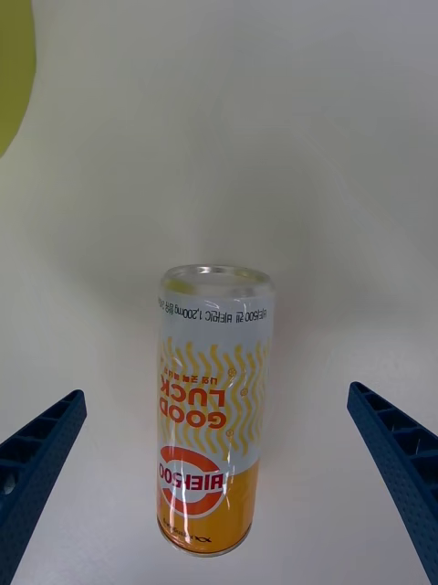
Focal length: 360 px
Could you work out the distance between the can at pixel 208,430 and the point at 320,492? 10 cm
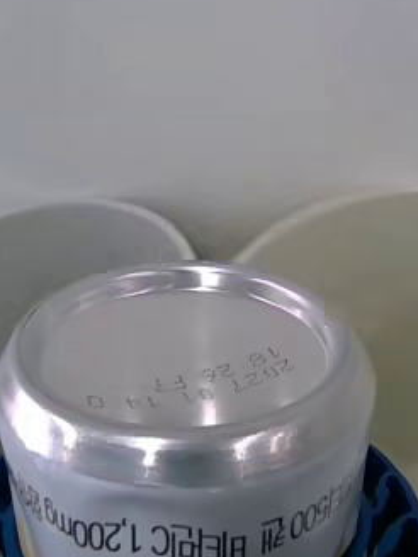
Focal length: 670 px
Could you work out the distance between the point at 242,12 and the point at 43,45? 11 cm
